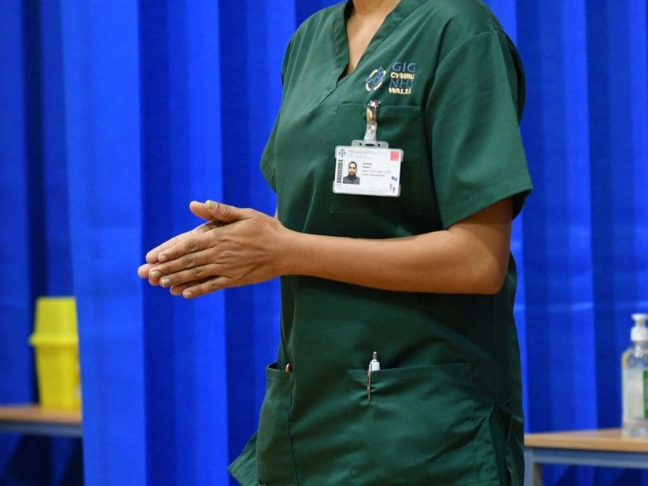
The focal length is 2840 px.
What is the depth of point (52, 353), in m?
7.165
